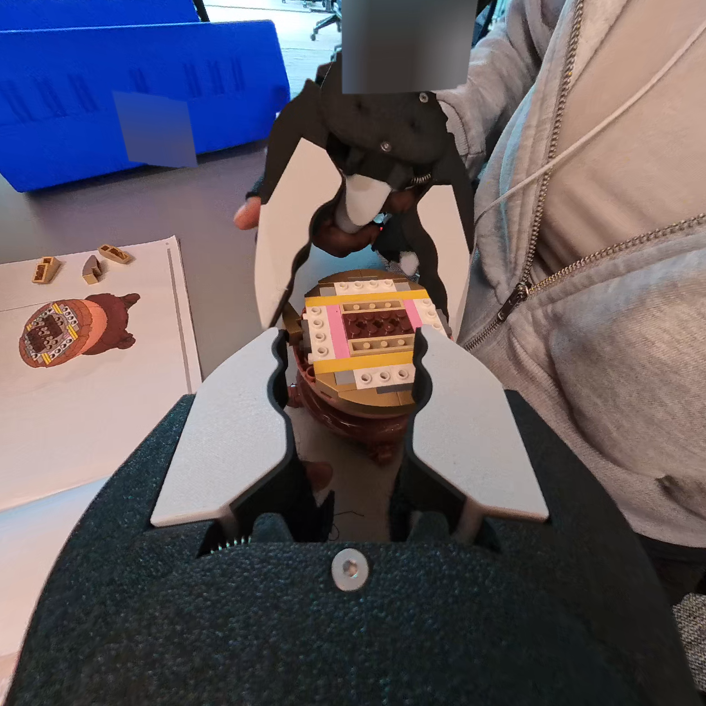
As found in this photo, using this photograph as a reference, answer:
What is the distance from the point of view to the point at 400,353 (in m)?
0.14

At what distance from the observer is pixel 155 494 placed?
6.5cm

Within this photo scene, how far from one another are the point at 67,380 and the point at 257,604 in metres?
0.21

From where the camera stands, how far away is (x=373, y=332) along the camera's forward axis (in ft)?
0.47

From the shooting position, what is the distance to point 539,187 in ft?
0.61

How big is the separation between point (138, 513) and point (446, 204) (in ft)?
0.60

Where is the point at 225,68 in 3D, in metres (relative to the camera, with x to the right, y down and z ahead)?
(-0.125, -0.279, 0.305)

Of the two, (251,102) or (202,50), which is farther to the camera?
(251,102)

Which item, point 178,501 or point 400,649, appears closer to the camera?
point 400,649

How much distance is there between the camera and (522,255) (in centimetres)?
19.3

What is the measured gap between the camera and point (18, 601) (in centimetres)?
12.2

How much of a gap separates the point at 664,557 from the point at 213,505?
1.131 ft

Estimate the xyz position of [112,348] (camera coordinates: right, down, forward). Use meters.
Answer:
(-0.155, -0.004, 0.202)

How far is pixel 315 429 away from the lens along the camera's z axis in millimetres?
182

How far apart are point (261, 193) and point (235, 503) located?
5.11 inches

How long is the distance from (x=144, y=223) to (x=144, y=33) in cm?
14.9

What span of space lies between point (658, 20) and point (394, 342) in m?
0.19

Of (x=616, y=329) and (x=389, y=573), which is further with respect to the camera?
(x=616, y=329)

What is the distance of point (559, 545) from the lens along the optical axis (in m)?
0.06

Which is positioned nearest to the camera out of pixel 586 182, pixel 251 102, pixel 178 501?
pixel 178 501

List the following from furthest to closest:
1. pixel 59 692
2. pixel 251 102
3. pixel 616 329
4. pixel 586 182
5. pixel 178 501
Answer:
pixel 251 102
pixel 586 182
pixel 616 329
pixel 178 501
pixel 59 692

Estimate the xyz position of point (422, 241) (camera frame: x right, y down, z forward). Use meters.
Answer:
(0.038, -0.061, 0.173)

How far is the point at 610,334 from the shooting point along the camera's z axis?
0.14 m
